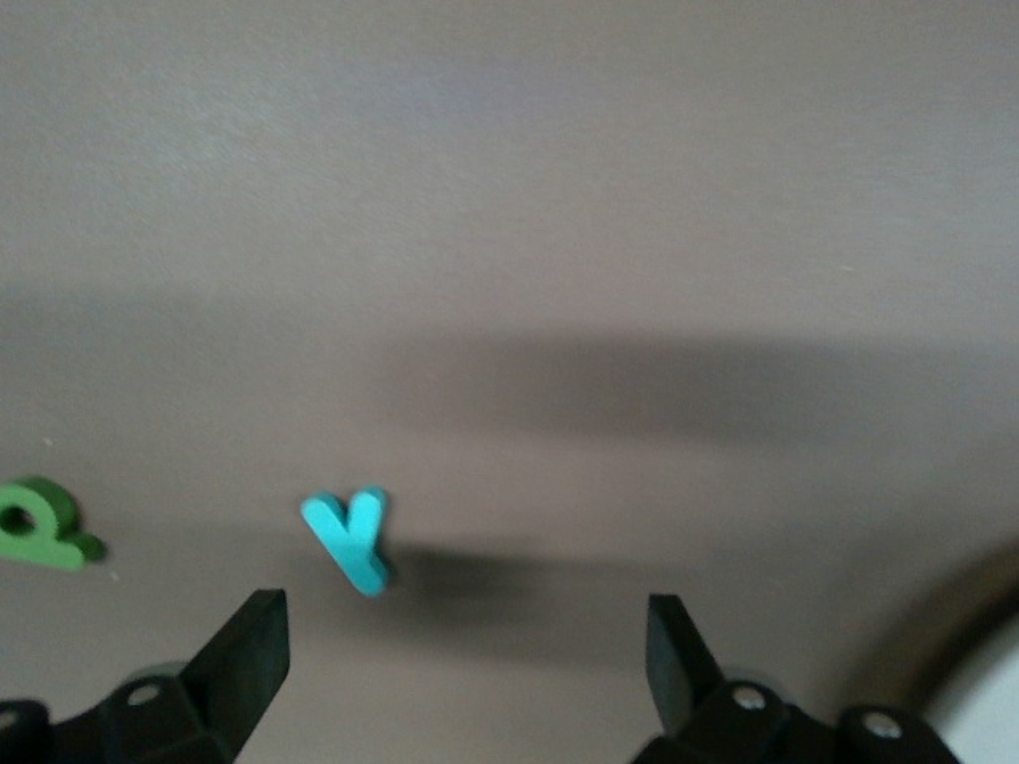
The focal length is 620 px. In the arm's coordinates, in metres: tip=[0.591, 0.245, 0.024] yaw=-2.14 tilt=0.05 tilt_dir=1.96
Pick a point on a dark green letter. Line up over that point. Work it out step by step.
Dark green letter: pixel (40, 522)
Going straight down, the gripper lands at: (480, 559)
Error right in the image ≈ -0.133 m
Error up in the image ≈ 0.016 m
Image right, in the arm's axes = (cos(yaw), sin(yaw)) = (cos(-2.14), sin(-2.14)) = (-0.539, -0.842)
Image up, in the arm's axes = (-sin(yaw), cos(yaw)) = (0.842, -0.539)
Move = error right * image right + error up * image up = -0.133 * (-0.539, -0.842) + 0.016 * (0.842, -0.539) = (0.085, 0.103) m
Target = tip + move = (0.591, 0.245) + (0.085, 0.103) = (0.676, 0.348) m
Distance to move = sqrt(0.085^2 + 0.103^2) = 0.134 m
Lined up already (within 0.02 m)? 0.134 >= 0.02, so no
